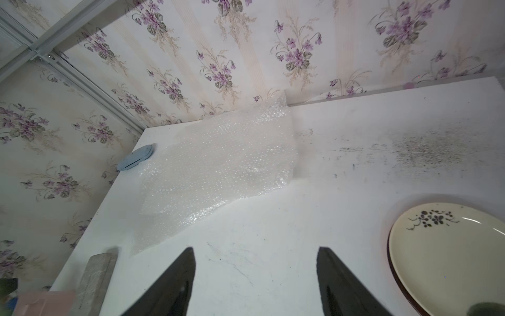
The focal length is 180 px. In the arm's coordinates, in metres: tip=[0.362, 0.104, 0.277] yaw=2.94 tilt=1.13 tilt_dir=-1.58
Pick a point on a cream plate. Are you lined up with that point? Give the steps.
Cream plate: at (448, 254)
Going straight down, the gripper lands at: (313, 284)
Error right in the picture: about 0.190 m
Error up in the picture: about 0.031 m
Picture right, in the arm's axes = (cos(yaw), sin(yaw)) = (cos(2.94), sin(2.94)) = (-0.980, 0.200)
Picture up, in the arm's axes = (-sin(yaw), cos(yaw)) = (-0.200, -0.980)
Move = error right * picture right + error up * picture up = 0.190 * (-0.980, 0.200) + 0.031 * (-0.200, -0.980) = (-0.192, 0.008) m
Goal = tip + move = (0.362, 0.104) + (-0.192, 0.008) = (0.170, 0.112) m
Length of the move = sqrt((-0.192)^2 + 0.008^2) = 0.192 m
Lined up (within 0.02 m)? 0.192 >= 0.02, so no
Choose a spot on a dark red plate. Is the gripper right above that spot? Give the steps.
Dark red plate: at (409, 298)
Going straight down, the gripper lands at: (313, 284)
Error right in the picture: about 0.126 m
Error up in the picture: about -0.016 m
Picture right, in the arm's axes = (cos(yaw), sin(yaw)) = (cos(2.94), sin(2.94)) = (-0.980, 0.200)
Picture up, in the arm's axes = (-sin(yaw), cos(yaw)) = (-0.200, -0.980)
Move = error right * picture right + error up * picture up = 0.126 * (-0.980, 0.200) + (-0.016) * (-0.200, -0.980) = (-0.120, 0.041) m
Goal = tip + move = (0.362, 0.104) + (-0.120, 0.041) = (0.242, 0.145) m
Length of the move = sqrt((-0.120)^2 + 0.041^2) = 0.127 m
Lined up (within 0.02 m)? 0.127 >= 0.02, so no
